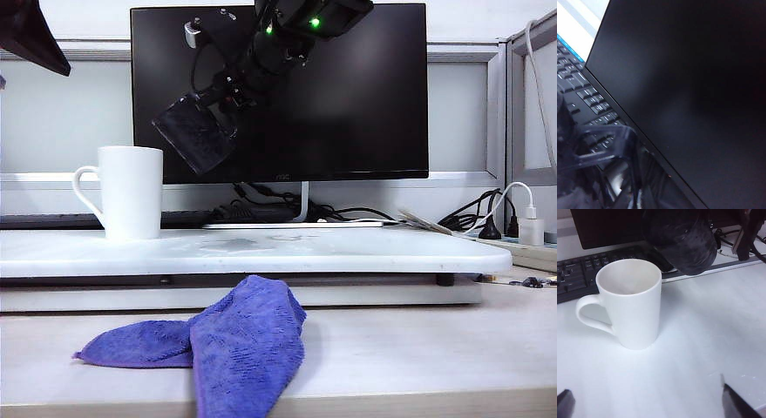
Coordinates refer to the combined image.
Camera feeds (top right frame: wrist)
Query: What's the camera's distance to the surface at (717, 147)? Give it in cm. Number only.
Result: 20.5
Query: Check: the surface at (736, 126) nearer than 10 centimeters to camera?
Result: Nope.
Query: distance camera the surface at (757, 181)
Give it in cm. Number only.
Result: 19.1
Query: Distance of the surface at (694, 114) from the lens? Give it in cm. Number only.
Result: 20.9
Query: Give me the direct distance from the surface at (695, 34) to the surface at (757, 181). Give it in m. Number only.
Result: 0.151
